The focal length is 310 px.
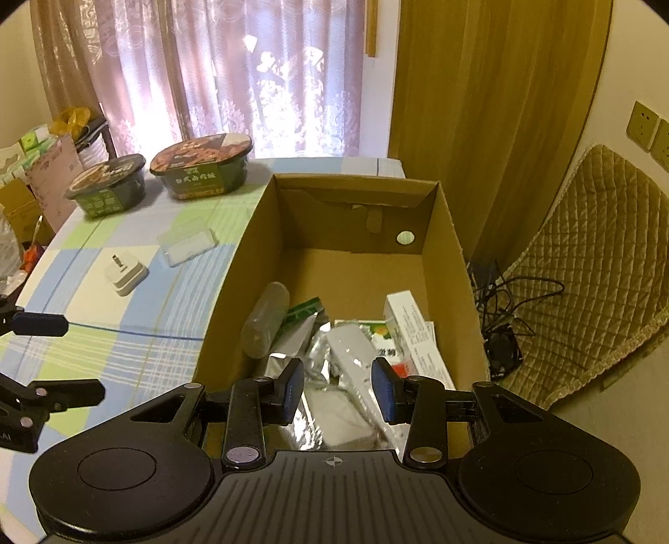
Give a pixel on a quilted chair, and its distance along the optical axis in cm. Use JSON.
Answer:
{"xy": [593, 268], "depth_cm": 48.5}

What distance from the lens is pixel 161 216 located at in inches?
20.81

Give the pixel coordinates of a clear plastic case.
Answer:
[188,242]

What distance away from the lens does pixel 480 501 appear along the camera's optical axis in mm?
42

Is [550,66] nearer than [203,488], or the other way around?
[203,488]

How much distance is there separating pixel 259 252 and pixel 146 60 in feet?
4.72

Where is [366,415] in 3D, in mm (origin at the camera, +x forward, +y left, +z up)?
(258, -29, -109)

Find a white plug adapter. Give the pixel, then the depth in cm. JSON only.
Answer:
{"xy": [125, 274], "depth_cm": 40.0}

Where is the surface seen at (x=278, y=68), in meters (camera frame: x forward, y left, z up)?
(1.144, 0.247, 1.000)

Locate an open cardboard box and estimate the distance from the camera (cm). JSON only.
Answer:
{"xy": [234, 293], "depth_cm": 27.8}

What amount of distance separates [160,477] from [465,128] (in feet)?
2.40

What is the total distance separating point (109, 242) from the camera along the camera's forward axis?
1.601ft

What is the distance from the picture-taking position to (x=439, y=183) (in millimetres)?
351

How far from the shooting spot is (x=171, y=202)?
555mm

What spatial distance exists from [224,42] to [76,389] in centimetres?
149.5

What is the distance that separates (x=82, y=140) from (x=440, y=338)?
1.69 metres

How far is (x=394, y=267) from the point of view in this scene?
439 mm

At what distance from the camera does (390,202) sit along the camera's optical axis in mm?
380

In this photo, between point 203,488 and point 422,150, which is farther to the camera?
point 422,150

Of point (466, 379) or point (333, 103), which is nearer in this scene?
point (466, 379)

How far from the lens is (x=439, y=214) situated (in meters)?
0.35

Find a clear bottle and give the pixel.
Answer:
(265,320)

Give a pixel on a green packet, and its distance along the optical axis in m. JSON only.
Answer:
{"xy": [302, 312], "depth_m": 0.330}
